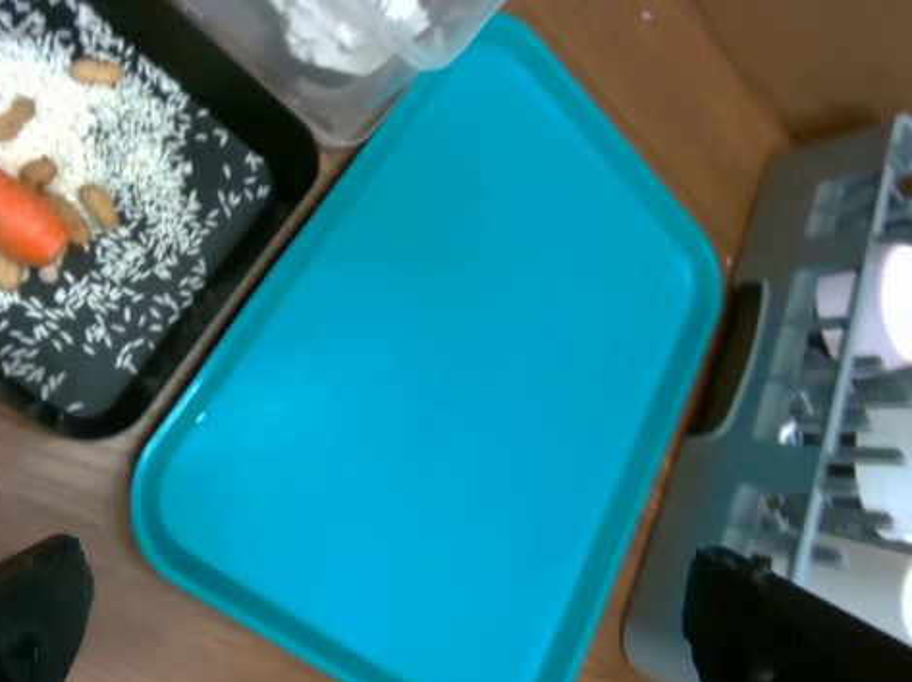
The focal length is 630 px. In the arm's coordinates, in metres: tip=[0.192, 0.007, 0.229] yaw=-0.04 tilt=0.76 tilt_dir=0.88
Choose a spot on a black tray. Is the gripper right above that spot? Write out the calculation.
Black tray: at (176, 49)
Where the gripper would land: (146, 471)
Error right in the image: about 0.002 m
Error up in the image: about 0.205 m
Image right, in the arm's axes = (cos(yaw), sin(yaw)) = (cos(-0.04), sin(-0.04)) = (0.999, -0.040)
Image up, in the arm's axes = (-sin(yaw), cos(yaw)) = (0.040, 0.999)
Move = error right * image right + error up * image up = 0.002 * (0.999, -0.040) + 0.205 * (0.040, 0.999) = (0.010, 0.205) m
Goal = tip + move = (0.192, 0.007) + (0.010, 0.205) = (0.202, 0.212) m
Length of the move = sqrt(0.010^2 + 0.205^2) = 0.205 m
Lined up (within 0.02 m)? 0.205 >= 0.02, so no
